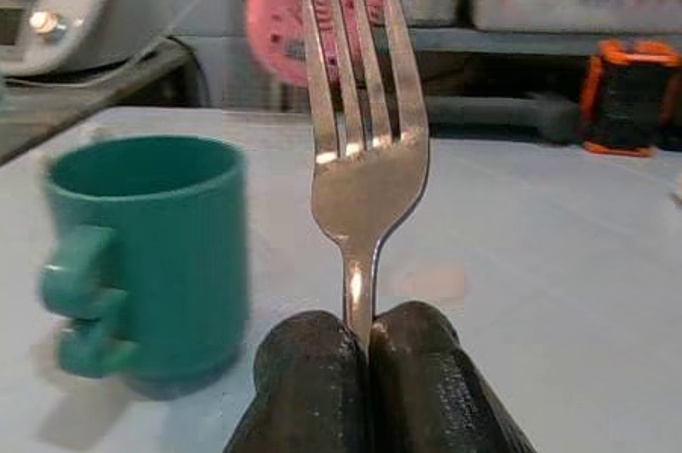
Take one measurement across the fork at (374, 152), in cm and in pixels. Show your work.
Real size ≈ 2.2 cm
Edge pixels: (315, 156), (428, 150)
Apparent size = √((428 − 315)² + (156 − 150)²) = 113 px
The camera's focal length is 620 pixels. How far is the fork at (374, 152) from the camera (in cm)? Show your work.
Distance = focal length × real size / apparent size = 620 × 2.2 / 113 = 12.1 cm
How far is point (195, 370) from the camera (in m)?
0.263
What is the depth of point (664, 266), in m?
0.364
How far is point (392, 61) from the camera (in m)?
0.129
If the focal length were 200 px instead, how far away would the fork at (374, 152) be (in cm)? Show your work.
Distance = focal length × real size / apparent size = 200 × 2.2 / 113 = 3.9 cm
